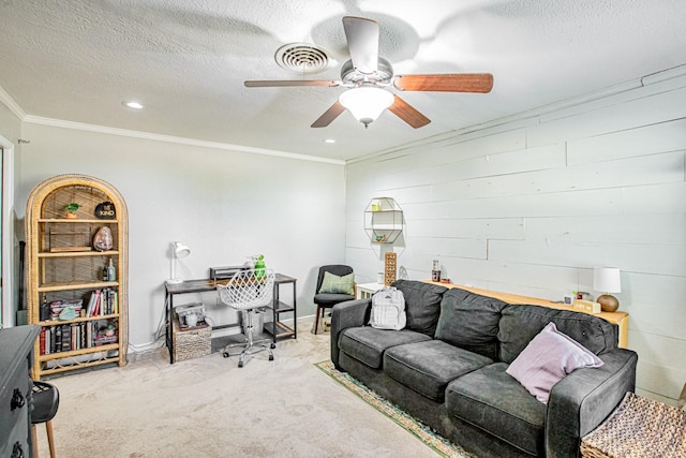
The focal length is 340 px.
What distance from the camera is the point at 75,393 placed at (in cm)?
287

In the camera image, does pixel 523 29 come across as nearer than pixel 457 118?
Yes

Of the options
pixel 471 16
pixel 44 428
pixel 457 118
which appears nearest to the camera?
pixel 471 16

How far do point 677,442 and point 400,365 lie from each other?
1474 mm

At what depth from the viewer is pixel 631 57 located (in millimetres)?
2074

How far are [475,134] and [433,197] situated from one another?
2.68 feet

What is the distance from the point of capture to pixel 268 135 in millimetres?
3902

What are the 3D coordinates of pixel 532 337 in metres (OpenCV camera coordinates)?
(1.32, 0.76, 2.39)

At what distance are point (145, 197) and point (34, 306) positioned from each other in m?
1.42

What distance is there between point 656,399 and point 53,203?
5290mm

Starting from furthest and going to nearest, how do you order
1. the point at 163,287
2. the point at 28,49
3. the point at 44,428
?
1. the point at 163,287
2. the point at 44,428
3. the point at 28,49

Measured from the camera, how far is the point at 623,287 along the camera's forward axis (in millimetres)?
2482

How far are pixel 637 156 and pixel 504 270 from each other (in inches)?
52.9

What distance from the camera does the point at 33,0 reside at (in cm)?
159

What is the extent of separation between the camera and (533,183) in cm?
302

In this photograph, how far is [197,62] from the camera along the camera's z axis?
2174 mm

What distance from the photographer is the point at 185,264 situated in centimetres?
409

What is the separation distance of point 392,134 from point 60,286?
3577 mm

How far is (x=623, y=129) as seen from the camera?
97.7 inches

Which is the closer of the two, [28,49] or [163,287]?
[28,49]

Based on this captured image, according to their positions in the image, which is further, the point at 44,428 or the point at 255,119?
the point at 255,119

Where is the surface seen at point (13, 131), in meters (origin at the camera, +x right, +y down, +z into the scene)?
(-2.91, -0.86, 3.03)

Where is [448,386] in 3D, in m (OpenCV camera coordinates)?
(0.68, 1.01, 2.20)
